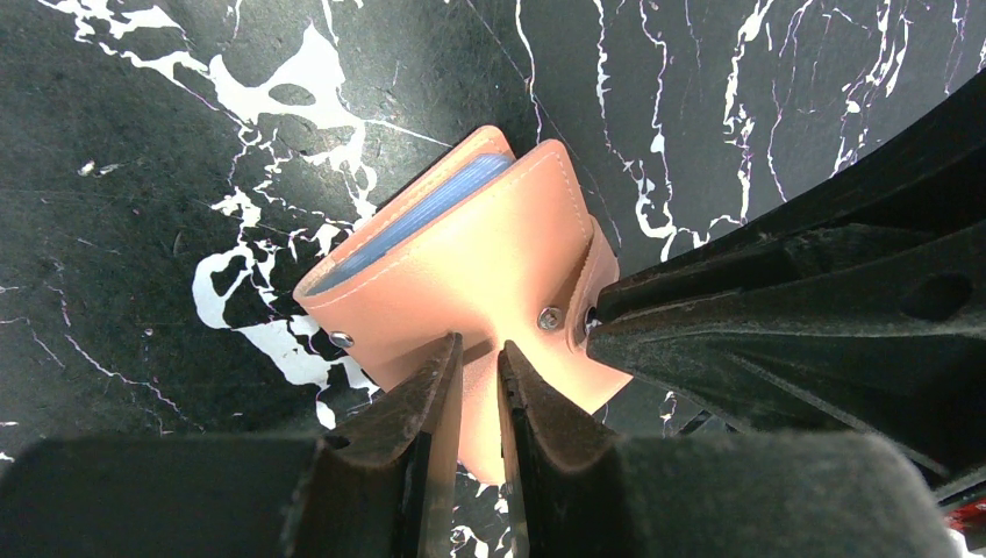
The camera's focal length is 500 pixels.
> Along the direction of approach, how far does the card holder at <480, 250> lie ahead of the tips?
Approximately 0.012 m.
> Is the gripper's aim off the card holder at <480, 250> by no more than 0.01 m? Yes or no?
No.
